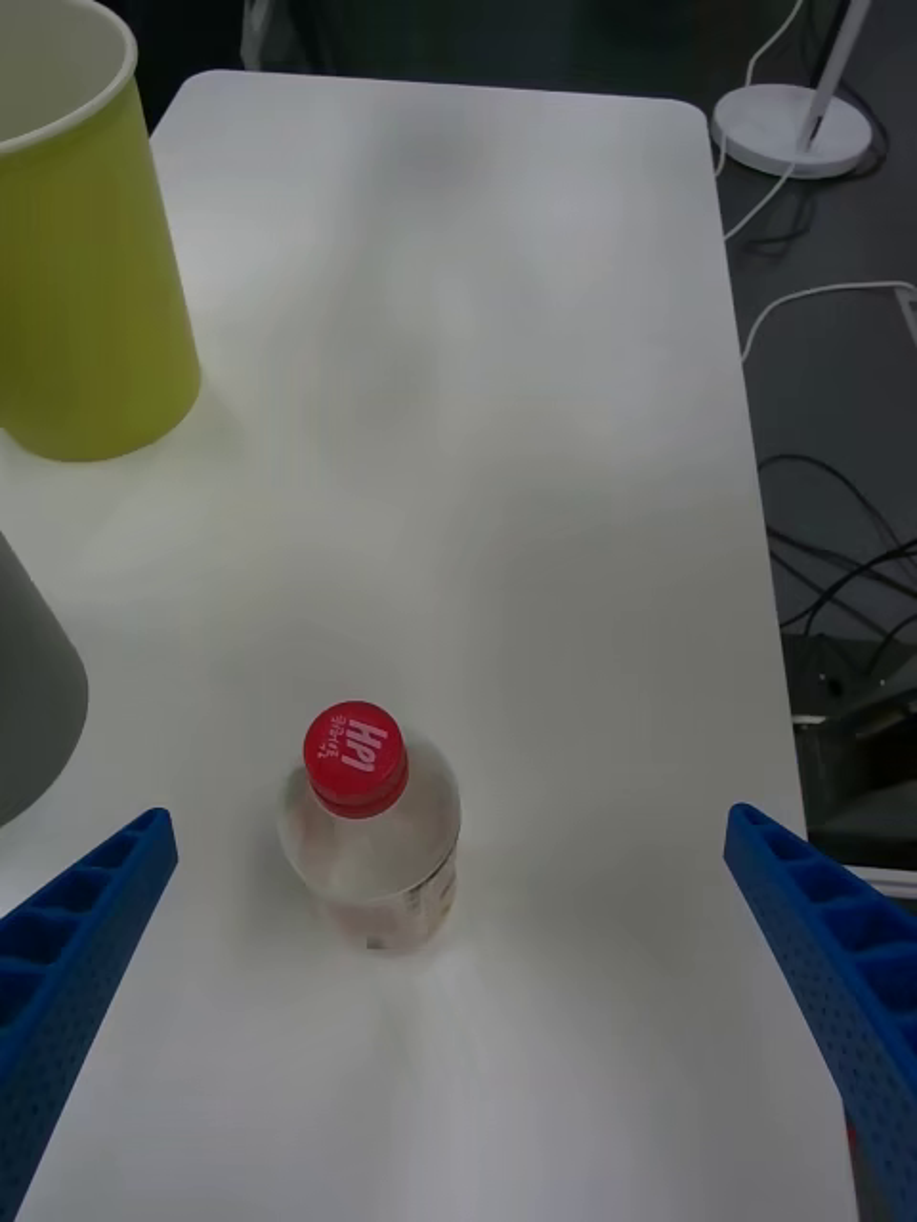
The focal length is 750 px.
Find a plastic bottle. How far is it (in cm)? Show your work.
Pixel: (377, 829)
Opposite edges: (282, 818), (457, 833)
Size in pixels = √((457 − 282)² + (833 − 818)²) = 176 px
Actual size ≈ 6.3 cm
Distance from the camera = focal length × actual size ÷ size in pixels = 750 × 6.3 ÷ 176 = 26.8 cm
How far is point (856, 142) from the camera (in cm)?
227.2
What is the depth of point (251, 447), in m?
0.575
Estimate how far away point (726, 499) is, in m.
0.559
